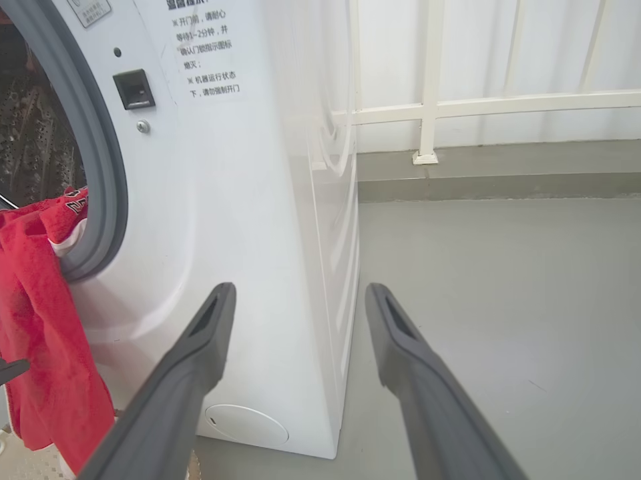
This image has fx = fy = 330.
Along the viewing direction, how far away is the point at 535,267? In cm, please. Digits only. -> 72.3
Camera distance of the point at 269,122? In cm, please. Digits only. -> 18.2
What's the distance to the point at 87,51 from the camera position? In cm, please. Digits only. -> 19.2
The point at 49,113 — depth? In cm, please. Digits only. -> 56.0
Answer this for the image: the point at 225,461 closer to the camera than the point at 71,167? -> yes
